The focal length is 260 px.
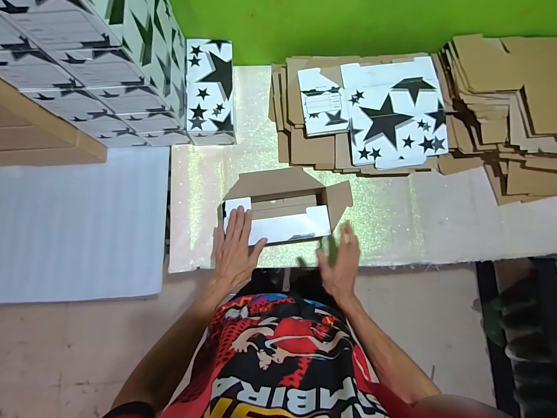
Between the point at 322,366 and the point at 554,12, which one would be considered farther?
the point at 554,12

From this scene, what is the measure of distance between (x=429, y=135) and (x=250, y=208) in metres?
0.533

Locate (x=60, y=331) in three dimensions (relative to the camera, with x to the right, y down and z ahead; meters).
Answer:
(-1.186, 0.668, 1.417)

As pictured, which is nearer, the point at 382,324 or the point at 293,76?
the point at 293,76

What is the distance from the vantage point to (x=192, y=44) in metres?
0.712

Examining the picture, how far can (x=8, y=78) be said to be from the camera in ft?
1.497

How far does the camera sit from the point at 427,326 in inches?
59.03

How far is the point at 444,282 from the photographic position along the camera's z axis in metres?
1.514

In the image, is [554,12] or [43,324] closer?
[554,12]

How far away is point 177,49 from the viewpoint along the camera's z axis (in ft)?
2.151

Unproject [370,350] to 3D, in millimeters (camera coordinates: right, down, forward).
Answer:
(175, 267, 492)

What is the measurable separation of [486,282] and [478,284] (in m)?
0.105

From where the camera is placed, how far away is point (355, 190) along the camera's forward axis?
2.503ft

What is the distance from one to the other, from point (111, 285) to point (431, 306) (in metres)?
1.590

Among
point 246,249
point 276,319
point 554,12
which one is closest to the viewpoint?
point 276,319

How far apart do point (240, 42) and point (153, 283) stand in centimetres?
71.5

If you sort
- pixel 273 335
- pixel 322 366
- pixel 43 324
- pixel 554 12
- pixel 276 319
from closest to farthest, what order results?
pixel 322 366 → pixel 273 335 → pixel 276 319 → pixel 554 12 → pixel 43 324

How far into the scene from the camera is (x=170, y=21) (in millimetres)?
605

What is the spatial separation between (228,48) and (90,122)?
0.404 m

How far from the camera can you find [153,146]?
2.525 ft

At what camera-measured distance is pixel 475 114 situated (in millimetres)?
681

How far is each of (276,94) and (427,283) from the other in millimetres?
1365

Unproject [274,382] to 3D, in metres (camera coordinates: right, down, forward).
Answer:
(-0.005, 0.197, 0.295)
